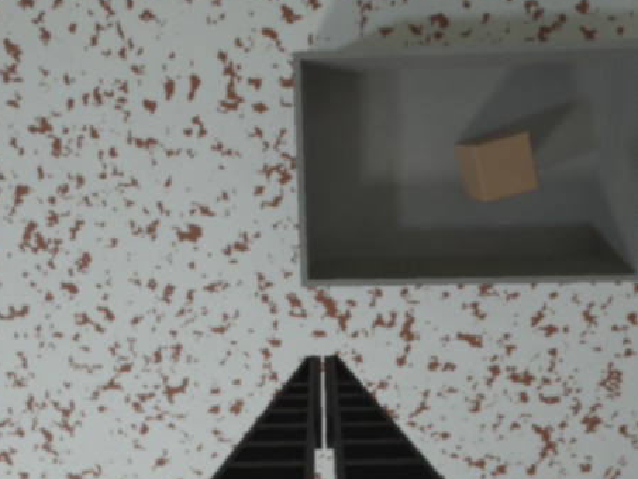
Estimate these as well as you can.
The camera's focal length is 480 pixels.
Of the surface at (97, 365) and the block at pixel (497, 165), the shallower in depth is the block at pixel (497, 165).
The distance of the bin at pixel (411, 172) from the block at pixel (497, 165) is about 2.6 in.
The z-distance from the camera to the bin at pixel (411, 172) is 13.4 in.
